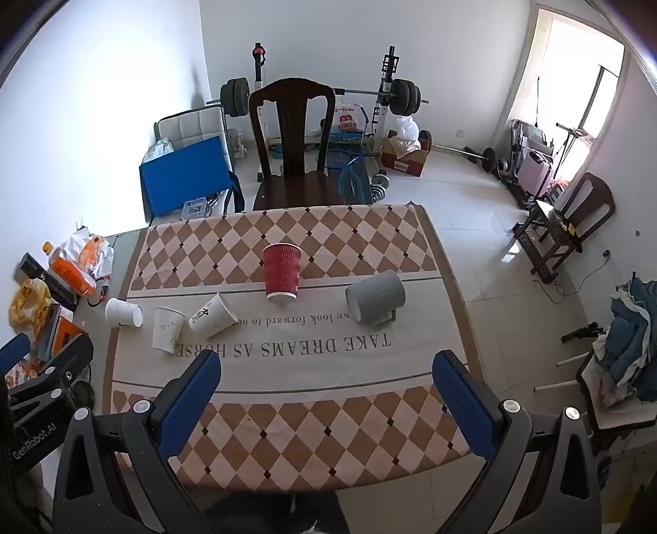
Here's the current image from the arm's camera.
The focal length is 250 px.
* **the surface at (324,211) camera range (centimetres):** 70.7
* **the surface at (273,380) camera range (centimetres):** 46.3
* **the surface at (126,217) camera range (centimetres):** 85.8
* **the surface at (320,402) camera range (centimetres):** 44.5
